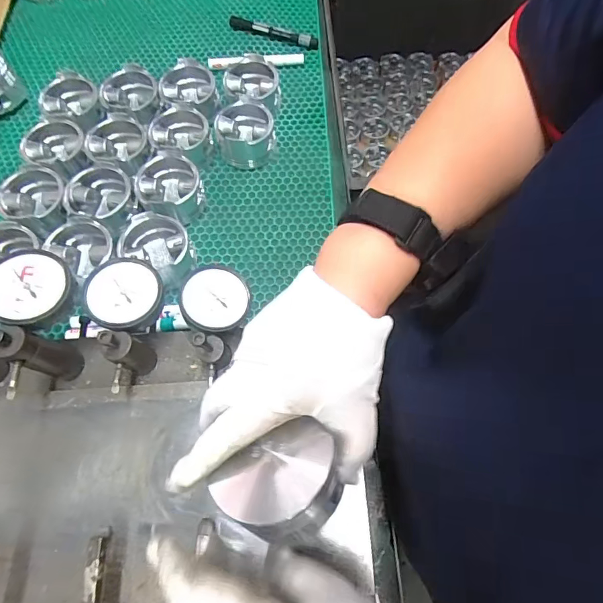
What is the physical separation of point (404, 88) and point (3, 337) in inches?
57.00

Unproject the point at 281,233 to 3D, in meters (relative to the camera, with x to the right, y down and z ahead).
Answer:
(-0.025, -0.089, 0.541)

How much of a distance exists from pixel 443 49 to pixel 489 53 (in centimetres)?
150.0

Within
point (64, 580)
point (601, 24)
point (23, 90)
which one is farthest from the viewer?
point (23, 90)

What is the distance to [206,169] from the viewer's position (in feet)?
1.92

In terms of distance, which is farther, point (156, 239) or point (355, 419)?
point (156, 239)

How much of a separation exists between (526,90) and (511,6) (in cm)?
147.5

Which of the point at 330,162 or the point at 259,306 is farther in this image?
the point at 330,162

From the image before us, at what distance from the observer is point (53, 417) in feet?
1.08

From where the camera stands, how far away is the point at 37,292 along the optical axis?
0.29 meters

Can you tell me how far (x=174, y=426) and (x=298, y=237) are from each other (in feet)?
0.96

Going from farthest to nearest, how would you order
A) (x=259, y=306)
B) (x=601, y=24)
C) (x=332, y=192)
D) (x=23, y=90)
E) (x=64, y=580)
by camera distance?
(x=23, y=90) > (x=332, y=192) > (x=259, y=306) > (x=64, y=580) > (x=601, y=24)

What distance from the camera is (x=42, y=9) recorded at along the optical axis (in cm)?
73.3

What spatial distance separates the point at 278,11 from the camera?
74.4 cm

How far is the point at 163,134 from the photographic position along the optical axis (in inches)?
22.26

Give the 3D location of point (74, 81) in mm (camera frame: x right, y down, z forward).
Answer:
(-323, -314, 601)

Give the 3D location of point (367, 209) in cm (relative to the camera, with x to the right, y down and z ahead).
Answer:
(4.0, -5.5, 24.8)

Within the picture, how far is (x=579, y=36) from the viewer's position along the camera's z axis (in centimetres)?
21.2

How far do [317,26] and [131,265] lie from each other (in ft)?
2.04

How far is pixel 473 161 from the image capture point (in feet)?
0.85

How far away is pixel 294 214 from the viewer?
0.55 m

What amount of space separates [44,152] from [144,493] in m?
0.48

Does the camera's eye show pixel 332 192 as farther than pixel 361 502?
Yes
